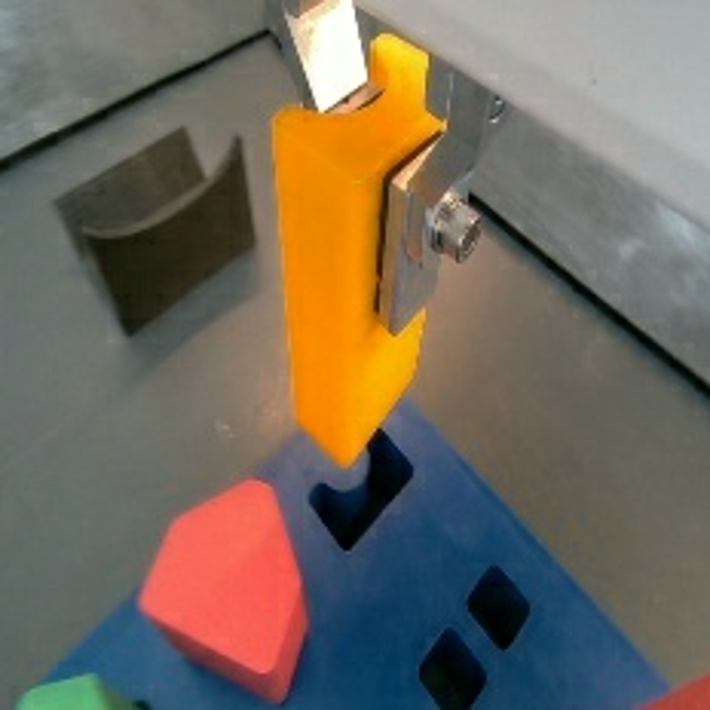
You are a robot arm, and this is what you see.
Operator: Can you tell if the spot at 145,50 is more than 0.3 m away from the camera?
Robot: yes
